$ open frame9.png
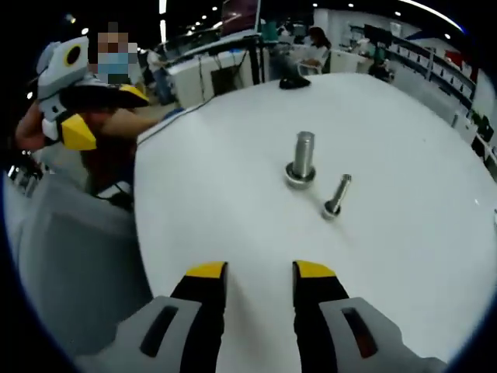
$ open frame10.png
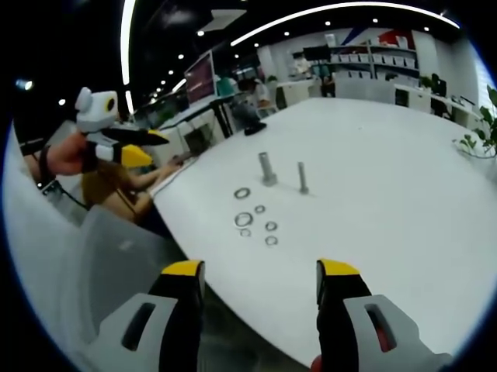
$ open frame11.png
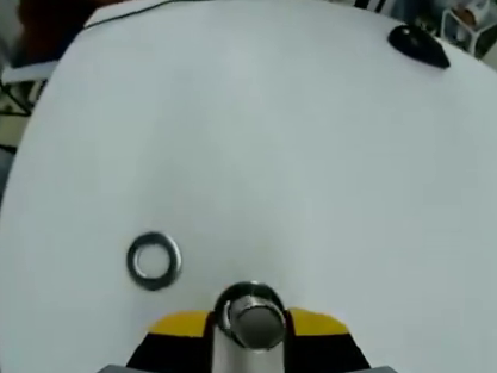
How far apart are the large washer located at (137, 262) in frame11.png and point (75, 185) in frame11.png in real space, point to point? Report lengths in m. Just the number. 0.081
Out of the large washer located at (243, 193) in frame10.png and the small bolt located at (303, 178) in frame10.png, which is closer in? small bolt
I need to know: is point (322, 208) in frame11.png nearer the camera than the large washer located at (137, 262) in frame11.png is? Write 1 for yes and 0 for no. 0
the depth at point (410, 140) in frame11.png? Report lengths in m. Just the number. 0.196
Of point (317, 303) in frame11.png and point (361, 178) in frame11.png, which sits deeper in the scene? point (361, 178) in frame11.png
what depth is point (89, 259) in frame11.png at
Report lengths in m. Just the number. 0.140
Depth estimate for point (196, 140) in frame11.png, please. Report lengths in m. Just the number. 0.179
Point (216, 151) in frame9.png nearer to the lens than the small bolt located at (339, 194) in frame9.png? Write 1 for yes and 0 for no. 0
